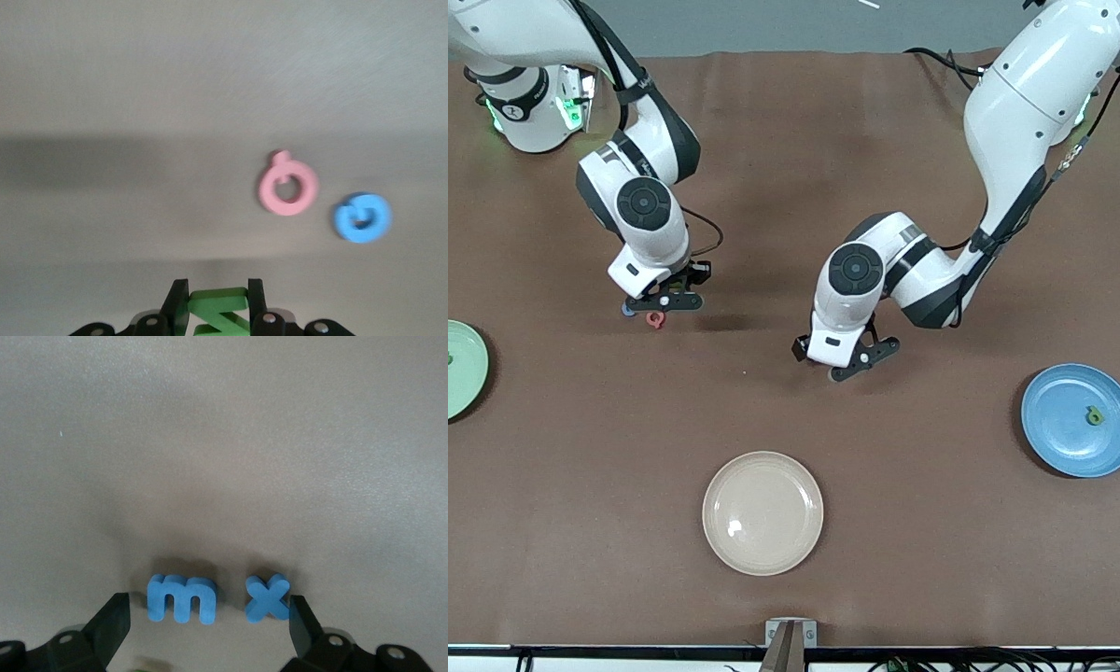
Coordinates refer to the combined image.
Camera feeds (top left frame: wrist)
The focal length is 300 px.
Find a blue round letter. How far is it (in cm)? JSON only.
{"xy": [362, 218], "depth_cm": 18.1}
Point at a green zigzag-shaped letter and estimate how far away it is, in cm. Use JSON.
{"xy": [218, 317], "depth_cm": 15.0}
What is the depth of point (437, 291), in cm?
20.8
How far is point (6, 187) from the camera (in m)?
0.168
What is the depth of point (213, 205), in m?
0.180
